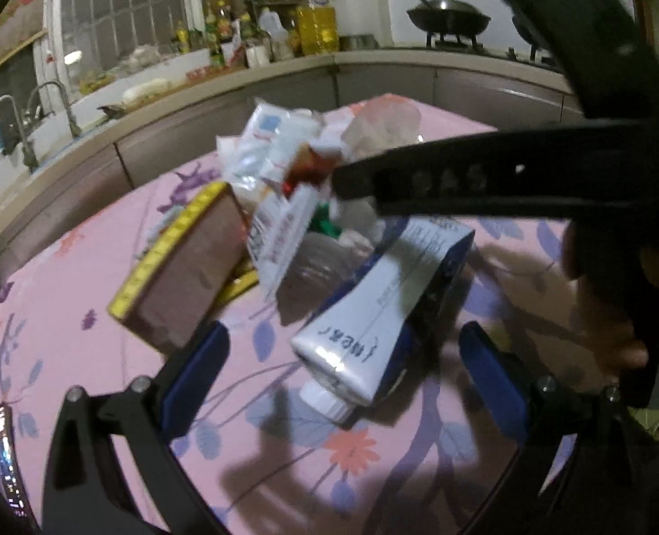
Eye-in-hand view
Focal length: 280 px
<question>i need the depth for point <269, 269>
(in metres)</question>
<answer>0.165 m</answer>
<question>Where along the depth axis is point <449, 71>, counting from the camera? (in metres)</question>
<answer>0.577 m</answer>
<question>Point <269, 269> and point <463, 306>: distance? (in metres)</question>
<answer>0.129 m</answer>
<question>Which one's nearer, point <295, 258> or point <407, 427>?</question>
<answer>point <407, 427></answer>
